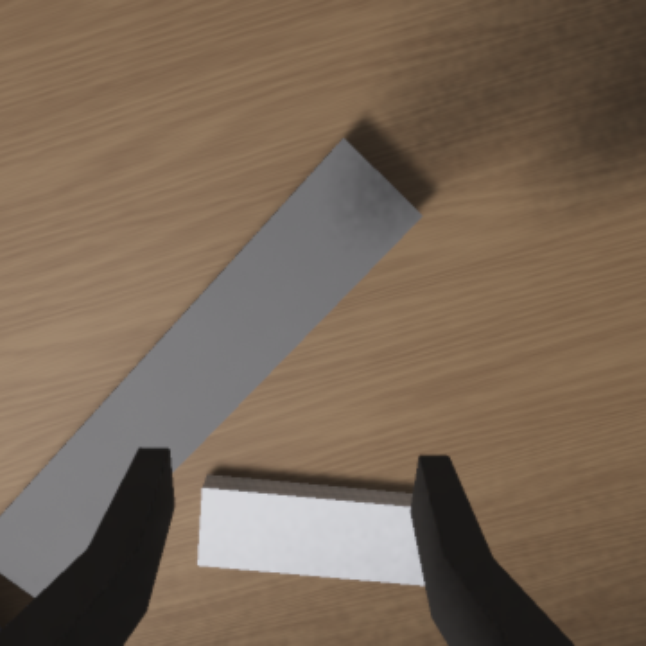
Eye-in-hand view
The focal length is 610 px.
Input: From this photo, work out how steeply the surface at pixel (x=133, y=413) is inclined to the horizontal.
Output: 0 deg
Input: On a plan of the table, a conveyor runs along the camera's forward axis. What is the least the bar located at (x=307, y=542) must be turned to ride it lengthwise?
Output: 81 deg
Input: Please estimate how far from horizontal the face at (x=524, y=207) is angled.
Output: 0 deg
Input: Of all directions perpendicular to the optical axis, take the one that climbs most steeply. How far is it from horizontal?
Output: 15 deg
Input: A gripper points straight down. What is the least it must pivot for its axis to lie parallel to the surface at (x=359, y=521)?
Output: 90 deg
